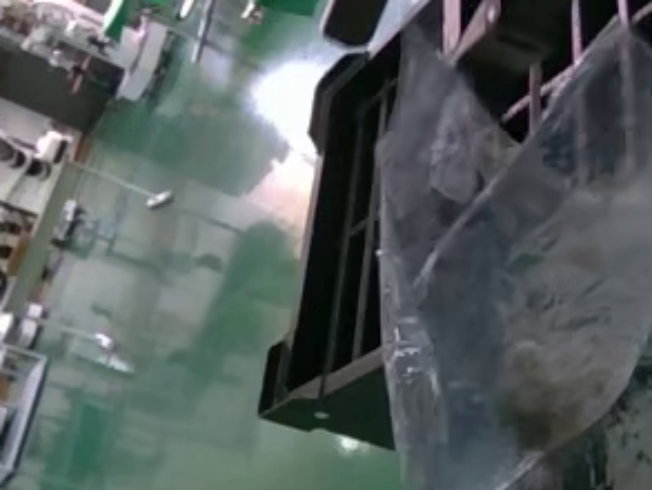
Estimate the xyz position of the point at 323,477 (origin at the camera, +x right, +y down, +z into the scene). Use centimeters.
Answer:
(-0.3, 68.1, 257.5)

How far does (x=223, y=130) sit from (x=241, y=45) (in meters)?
0.747

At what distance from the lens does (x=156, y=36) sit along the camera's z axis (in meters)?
6.696

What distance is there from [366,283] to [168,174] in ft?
17.307

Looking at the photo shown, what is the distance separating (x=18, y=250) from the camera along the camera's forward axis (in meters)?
4.959

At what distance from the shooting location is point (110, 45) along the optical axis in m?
6.724

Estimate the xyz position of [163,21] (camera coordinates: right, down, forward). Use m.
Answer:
(-1.164, -1.616, 6.393)

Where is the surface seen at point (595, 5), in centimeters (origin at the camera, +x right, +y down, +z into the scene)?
(17.7, -15.7, 55.9)

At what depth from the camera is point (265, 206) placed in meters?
3.923

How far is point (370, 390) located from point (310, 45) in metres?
3.806

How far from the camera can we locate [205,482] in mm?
3356

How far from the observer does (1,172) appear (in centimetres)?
495.7

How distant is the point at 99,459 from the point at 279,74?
2.243m

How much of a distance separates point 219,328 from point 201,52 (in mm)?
3036

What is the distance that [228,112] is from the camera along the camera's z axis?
5.141 m

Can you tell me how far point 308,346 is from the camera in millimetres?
678

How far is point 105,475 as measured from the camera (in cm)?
451.2
